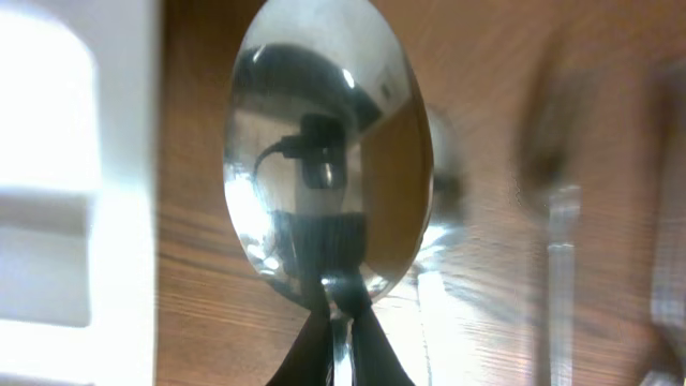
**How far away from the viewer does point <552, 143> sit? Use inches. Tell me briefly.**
By my estimate, point <552, 143> is 5.9 inches from the camera.

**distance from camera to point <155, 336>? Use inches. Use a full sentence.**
The estimated depth of point <155, 336> from the camera is 6.9 inches.

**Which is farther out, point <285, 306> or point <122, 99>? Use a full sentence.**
Of the two, point <285, 306> and point <122, 99>, the farther is point <285, 306>.

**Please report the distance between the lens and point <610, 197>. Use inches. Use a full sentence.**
The estimated depth of point <610, 197> from the camera is 6.2 inches.

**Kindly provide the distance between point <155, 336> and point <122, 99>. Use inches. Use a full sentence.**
Measured point to point, point <155, 336> and point <122, 99> are 4.6 inches apart.

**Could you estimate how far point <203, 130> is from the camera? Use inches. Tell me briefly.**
The z-distance from the camera to point <203, 130> is 5.8 inches.

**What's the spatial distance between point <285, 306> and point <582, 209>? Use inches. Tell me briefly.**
From point <285, 306> to point <582, 209> it is 5.8 inches.

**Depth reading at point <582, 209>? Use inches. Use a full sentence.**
The estimated depth of point <582, 209> from the camera is 6.3 inches.

